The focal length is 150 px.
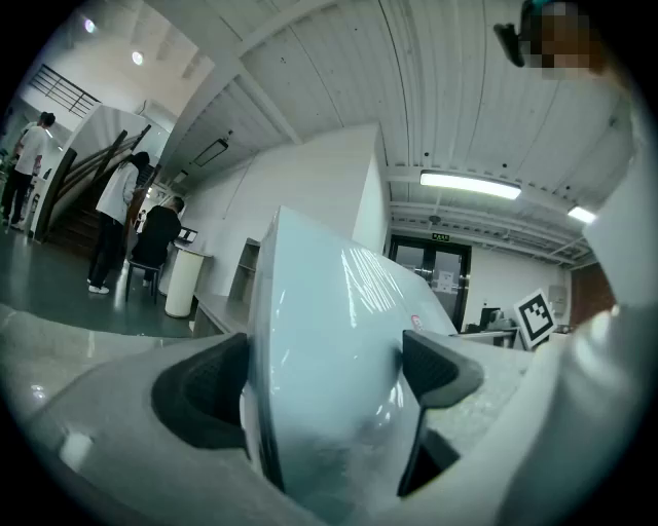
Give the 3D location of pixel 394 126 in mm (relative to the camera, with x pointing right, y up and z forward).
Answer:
(723, 1505, 1324)

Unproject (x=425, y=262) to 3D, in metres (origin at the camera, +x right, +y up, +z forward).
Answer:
(2.290, -0.013, 3.361)

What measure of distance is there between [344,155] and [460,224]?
9.757 ft

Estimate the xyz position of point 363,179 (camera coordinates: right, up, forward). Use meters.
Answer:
(0.286, 0.691, 1.188)

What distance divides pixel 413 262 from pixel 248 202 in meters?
3.586

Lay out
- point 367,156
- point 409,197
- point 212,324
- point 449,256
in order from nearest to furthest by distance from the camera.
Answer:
point 212,324, point 367,156, point 409,197, point 449,256

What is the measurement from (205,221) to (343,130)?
2601 mm

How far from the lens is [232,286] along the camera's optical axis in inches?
51.48

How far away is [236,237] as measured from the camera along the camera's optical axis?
1.673 m

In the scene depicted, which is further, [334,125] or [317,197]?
[334,125]

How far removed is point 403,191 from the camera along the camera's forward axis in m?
2.367

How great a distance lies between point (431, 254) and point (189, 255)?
442.7 centimetres

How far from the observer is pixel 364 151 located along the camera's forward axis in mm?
1268

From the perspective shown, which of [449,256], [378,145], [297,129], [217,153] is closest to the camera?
[378,145]

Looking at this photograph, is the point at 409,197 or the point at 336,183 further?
the point at 409,197

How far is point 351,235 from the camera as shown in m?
1.107

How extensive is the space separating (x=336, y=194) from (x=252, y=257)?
100.1cm

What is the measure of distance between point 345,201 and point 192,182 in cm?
501.8

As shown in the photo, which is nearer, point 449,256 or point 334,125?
point 334,125

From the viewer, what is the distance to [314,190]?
136.7 centimetres

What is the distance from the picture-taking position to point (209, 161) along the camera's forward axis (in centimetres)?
245.6

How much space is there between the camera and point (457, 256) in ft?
10.157

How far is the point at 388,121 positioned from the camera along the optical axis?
4.226 ft
